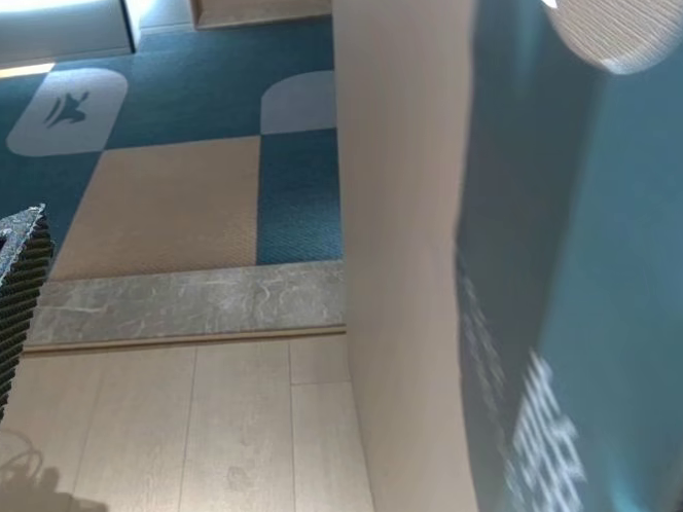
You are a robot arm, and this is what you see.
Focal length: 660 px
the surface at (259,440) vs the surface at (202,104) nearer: surface at (259,440)
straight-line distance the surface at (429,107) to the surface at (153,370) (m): 1.1
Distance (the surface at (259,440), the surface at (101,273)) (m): 0.7
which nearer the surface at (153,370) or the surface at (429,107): surface at (429,107)
